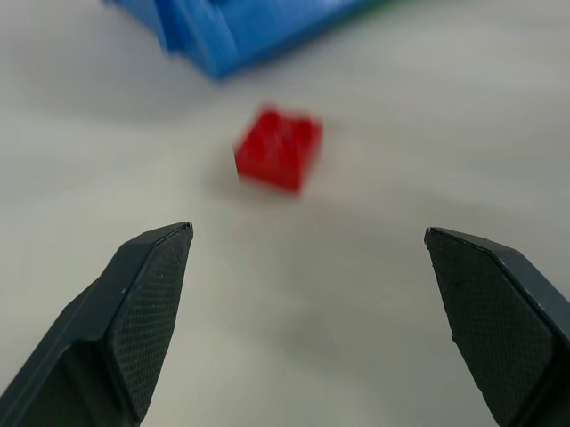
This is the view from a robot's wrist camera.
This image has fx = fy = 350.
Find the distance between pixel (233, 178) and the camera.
16.5 centimeters
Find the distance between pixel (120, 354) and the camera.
5.9 centimeters
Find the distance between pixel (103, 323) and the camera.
5.7 centimeters
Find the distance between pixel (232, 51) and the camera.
16.9 centimeters
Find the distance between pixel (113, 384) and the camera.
6.0 centimeters
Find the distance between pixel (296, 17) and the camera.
17.8 centimeters
